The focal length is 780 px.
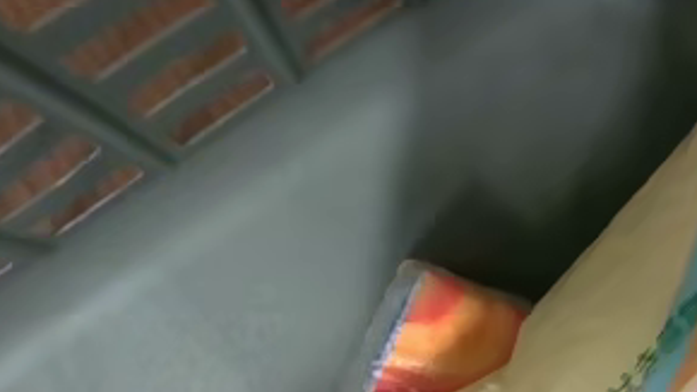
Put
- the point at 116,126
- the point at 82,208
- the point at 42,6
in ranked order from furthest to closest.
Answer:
the point at 82,208
the point at 116,126
the point at 42,6

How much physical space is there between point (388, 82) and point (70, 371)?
0.110m

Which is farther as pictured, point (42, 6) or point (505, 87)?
point (505, 87)

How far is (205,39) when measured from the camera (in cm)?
15.3

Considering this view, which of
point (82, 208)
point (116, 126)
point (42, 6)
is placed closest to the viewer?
point (42, 6)

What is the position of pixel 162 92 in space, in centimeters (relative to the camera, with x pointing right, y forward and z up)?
(-3.6, 16.1, 2.0)

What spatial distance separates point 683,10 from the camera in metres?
0.199

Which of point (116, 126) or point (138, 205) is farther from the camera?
point (138, 205)

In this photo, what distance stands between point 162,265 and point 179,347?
0.070 ft

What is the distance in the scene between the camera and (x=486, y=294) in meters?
0.184

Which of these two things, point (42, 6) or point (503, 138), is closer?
point (42, 6)

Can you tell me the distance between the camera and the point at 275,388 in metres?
0.199

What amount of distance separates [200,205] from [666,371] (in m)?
0.120

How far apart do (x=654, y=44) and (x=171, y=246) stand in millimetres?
135

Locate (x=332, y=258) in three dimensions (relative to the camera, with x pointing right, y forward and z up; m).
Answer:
(-0.004, 0.202, -0.016)

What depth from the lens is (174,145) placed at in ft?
0.620

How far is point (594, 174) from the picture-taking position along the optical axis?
20.0cm

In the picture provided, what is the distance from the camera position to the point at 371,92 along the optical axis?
0.672ft

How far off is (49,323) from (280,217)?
6.5 centimetres

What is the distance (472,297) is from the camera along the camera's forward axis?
0.599ft

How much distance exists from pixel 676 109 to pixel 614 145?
0.74 inches

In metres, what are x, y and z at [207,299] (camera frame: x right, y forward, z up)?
(-0.035, 0.203, -0.027)

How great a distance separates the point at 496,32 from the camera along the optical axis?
0.671 feet
